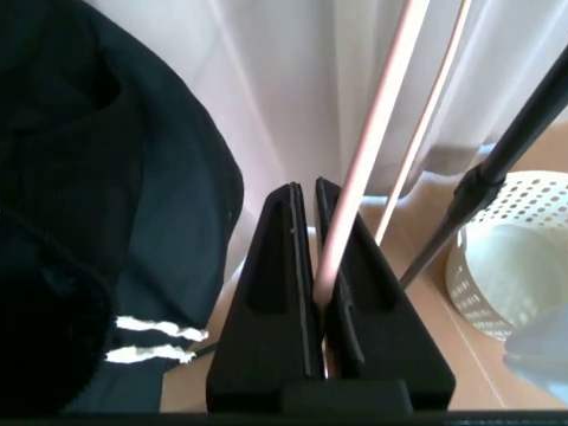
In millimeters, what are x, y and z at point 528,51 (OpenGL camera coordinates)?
(501, 333, -804)

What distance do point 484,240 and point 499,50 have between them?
0.571 m

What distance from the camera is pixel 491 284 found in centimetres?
108.8

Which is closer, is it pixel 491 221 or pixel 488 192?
pixel 488 192

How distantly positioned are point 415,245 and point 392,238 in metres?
0.074

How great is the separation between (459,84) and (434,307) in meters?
0.637

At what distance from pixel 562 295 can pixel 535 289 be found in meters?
0.063

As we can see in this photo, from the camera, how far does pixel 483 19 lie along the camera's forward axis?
672 millimetres

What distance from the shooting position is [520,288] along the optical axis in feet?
3.544

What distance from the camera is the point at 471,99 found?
2.996 ft

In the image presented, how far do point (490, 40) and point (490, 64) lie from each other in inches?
3.30

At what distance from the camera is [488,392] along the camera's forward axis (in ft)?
3.403

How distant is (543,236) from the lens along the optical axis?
109.7 centimetres

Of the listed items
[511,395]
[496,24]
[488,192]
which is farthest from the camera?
[511,395]

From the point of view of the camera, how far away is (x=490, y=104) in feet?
3.147

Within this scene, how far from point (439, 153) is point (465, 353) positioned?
22.37 inches

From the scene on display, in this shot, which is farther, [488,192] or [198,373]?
[198,373]

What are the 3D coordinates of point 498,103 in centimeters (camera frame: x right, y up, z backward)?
(52.6, 26.9, -96.1)

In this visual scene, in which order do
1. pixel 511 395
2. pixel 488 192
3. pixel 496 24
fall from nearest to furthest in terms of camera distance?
pixel 488 192 < pixel 496 24 < pixel 511 395

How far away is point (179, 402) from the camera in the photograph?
44.46 inches

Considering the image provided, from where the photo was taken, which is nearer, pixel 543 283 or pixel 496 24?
pixel 496 24

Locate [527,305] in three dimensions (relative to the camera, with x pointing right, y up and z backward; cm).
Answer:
(65.1, -24.9, -104.9)

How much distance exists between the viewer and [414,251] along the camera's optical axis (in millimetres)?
1213
